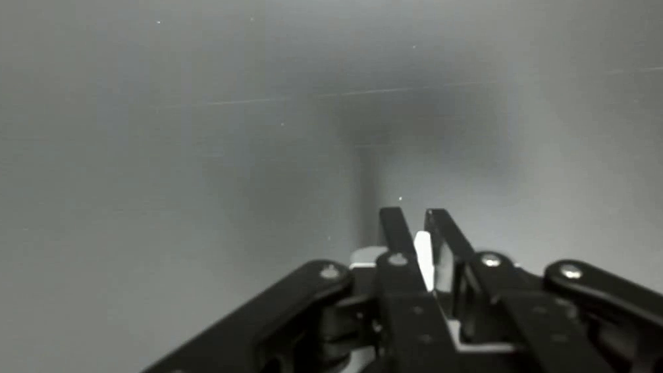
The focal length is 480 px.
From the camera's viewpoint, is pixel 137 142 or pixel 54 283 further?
pixel 54 283

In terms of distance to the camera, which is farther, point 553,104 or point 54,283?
point 54,283

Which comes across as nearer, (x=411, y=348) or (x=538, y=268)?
(x=411, y=348)

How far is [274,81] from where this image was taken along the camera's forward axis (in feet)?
0.79

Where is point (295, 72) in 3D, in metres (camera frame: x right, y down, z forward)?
(-0.018, -0.056, 0.239)

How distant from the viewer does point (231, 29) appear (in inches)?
9.42

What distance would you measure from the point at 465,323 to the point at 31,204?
0.25 m

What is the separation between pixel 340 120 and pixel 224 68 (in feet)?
0.21

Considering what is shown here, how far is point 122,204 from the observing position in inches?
10.38

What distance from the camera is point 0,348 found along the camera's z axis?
29.0cm

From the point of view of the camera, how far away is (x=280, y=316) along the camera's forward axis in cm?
10.3

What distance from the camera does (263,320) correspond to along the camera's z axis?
10.2 centimetres

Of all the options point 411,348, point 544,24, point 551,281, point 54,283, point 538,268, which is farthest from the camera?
point 54,283

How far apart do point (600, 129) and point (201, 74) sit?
195 mm

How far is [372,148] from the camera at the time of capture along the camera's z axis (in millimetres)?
241

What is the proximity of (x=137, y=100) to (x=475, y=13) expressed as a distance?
174 millimetres

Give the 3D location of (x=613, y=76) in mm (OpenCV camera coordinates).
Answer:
(129, -50, 222)

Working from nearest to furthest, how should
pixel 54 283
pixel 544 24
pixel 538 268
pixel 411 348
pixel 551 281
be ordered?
pixel 411 348
pixel 551 281
pixel 544 24
pixel 538 268
pixel 54 283

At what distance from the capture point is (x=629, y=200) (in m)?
0.23

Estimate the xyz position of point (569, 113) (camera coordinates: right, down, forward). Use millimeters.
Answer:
(111, -34, 227)

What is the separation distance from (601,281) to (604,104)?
0.451ft

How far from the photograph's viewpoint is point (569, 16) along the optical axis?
0.719ft

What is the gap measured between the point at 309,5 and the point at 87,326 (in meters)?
0.22
